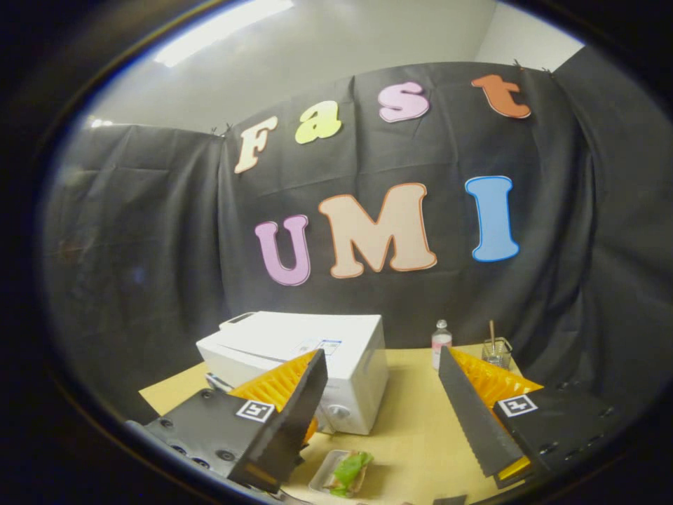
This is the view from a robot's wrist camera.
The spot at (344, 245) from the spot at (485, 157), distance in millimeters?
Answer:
565 mm
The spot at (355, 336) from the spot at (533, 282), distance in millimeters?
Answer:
566 mm
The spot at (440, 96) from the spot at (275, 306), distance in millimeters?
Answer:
1139 mm
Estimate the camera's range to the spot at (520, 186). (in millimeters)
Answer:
485 mm
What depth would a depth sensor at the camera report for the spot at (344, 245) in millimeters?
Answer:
755 mm
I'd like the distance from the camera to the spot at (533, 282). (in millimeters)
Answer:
492 mm
